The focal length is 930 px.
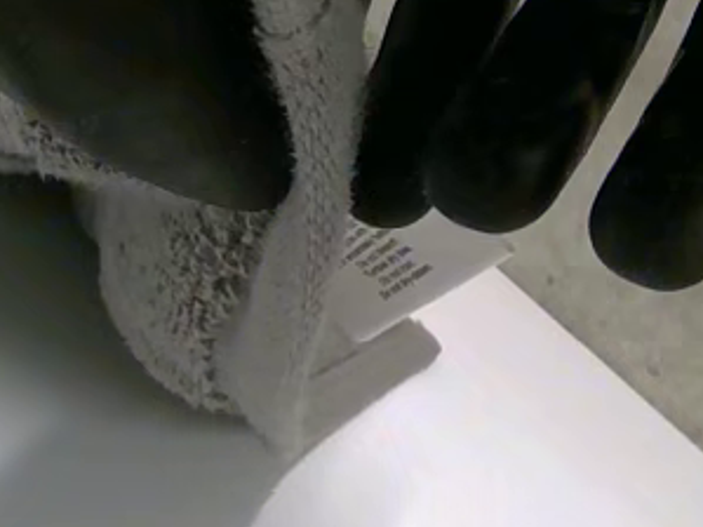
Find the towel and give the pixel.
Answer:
[196, 259]

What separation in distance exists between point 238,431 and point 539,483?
0.572 ft

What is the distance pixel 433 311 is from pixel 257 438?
0.21 metres

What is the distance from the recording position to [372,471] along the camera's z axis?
1.128 feet

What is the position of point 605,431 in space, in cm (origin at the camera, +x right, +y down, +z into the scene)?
(14.7, 9.8, 53.2)

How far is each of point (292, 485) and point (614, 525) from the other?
20.4cm

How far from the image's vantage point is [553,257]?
0.63 m

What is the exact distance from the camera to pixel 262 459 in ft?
1.01

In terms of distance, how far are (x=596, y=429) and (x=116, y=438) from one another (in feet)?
1.09

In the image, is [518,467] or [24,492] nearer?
[24,492]

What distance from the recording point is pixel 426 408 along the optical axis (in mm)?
413

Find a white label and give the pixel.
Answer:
[393,269]

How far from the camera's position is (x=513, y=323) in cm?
57.7

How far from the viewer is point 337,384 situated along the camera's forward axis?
1.246 ft

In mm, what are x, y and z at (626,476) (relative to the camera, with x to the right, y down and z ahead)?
(151, 117, 501)

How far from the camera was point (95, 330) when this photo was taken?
30.0 cm

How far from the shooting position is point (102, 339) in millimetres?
299
